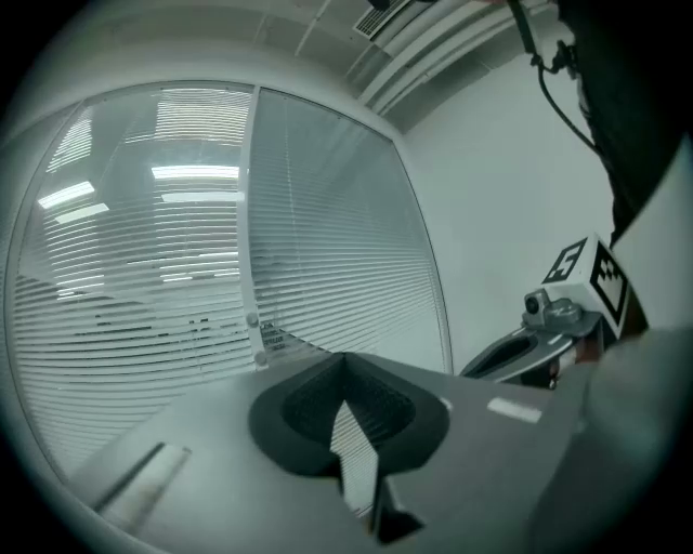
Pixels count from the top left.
the surface at 324,266 further from lens than the surface at 425,143
Yes or no? -> No.
the depth at the surface at 468,284? Report lengths in metres. Digits only. -> 0.856
What's the straight distance from the surface at 482,345 over to the surface at 324,266? Report lengths in metres. Digits only. -> 1.006
Work out how far the surface at 449,158 is from the surface at 468,284. Report lengths in metres. Digits only. -> 0.914
